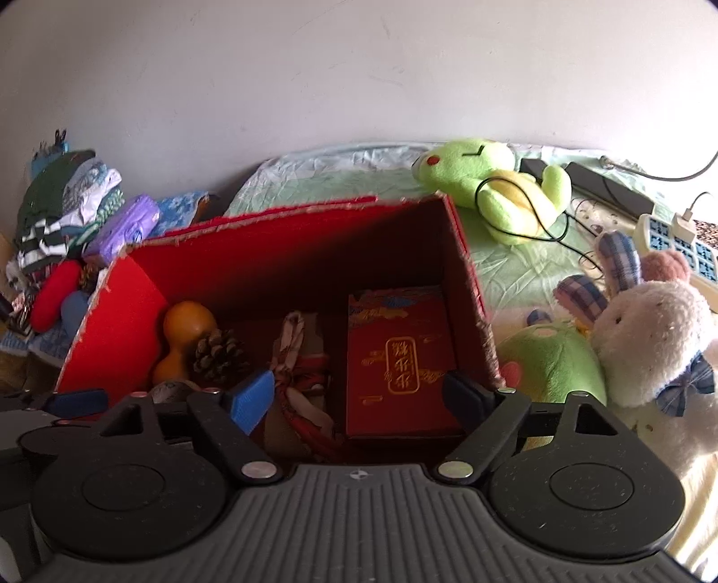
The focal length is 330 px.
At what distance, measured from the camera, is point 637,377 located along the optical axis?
0.120 m

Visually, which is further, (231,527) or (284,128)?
(284,128)

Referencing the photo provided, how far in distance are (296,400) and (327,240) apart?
4.98 inches

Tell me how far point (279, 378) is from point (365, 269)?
11.6 centimetres

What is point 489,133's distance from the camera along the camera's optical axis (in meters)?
0.528

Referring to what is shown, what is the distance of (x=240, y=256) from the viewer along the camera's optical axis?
27.7 centimetres

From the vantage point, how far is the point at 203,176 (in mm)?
679

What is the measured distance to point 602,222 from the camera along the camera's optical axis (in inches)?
14.70

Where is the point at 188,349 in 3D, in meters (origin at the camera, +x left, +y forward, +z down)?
(0.168, 0.294, 0.059)

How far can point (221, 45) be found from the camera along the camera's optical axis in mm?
447

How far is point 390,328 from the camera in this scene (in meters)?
0.267

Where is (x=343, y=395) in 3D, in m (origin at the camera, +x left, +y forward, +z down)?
(0.013, 0.255, 0.083)

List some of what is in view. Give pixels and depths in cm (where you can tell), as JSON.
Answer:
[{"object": "beige strap", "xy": [292, 340], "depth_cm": 25.8}, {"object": "white rabbit plush", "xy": [650, 332]}, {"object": "green plush", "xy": [493, 184], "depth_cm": 32.6}, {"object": "pine cone", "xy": [220, 356], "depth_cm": 27.2}, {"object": "power strip", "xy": [673, 242]}, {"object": "red gift box", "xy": [399, 363], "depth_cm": 24.5}]

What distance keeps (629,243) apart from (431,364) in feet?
0.566

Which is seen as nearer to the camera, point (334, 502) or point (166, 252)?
point (334, 502)

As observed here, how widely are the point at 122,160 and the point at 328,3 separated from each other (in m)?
0.630

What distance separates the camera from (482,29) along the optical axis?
386 millimetres
